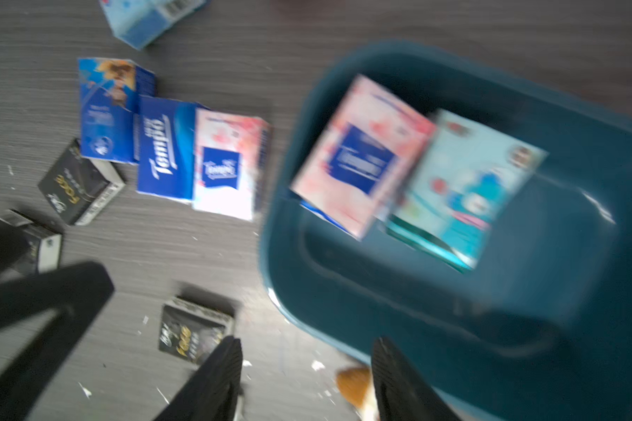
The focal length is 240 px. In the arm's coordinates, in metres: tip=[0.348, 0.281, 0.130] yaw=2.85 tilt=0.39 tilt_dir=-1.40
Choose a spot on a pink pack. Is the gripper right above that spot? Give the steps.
Pink pack: at (361, 153)
Spot straight below the gripper: (339, 258)
Offset right in the picture ~ 0.016 m
Offset up in the picture ~ 0.076 m
Picture right, in the arm's axes = (cos(yaw), sin(yaw)) = (cos(2.85), sin(2.85)) = (-0.958, 0.287)
Picture up, in the arm's axes = (-sin(yaw), cos(yaw)) = (-0.287, -0.958)
Move = offset right * picture right + offset up * picture up = 0.016 * (-0.958, 0.287) + 0.076 * (-0.287, -0.958) = (-0.037, -0.068) m
Goal = tip + move = (0.348, 0.281) + (-0.037, -0.068) = (0.311, 0.213) m
Distance to move = sqrt((-0.037)**2 + (-0.068)**2) = 0.077 m
Lined up (within 0.02 m)? 0.077 >= 0.02, so no
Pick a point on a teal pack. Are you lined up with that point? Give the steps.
Teal pack: at (468, 189)
Spot straight below the gripper: (339, 258)
Offset right in the picture ~ 0.072 m
Offset up in the picture ~ 0.058 m
Picture right, in the arm's axes = (cos(yaw), sin(yaw)) = (cos(2.85), sin(2.85)) = (-0.958, 0.287)
Picture up, in the arm's axes = (-sin(yaw), cos(yaw)) = (-0.287, -0.958)
Move = offset right * picture right + offset up * picture up = 0.072 * (-0.958, 0.287) + 0.058 * (-0.287, -0.958) = (-0.086, -0.035) m
Goal = tip + move = (0.348, 0.281) + (-0.086, -0.035) = (0.262, 0.246) m
Distance to move = sqrt((-0.086)**2 + (-0.035)**2) = 0.093 m
Lined up (within 0.02 m)? 0.093 >= 0.02, so no
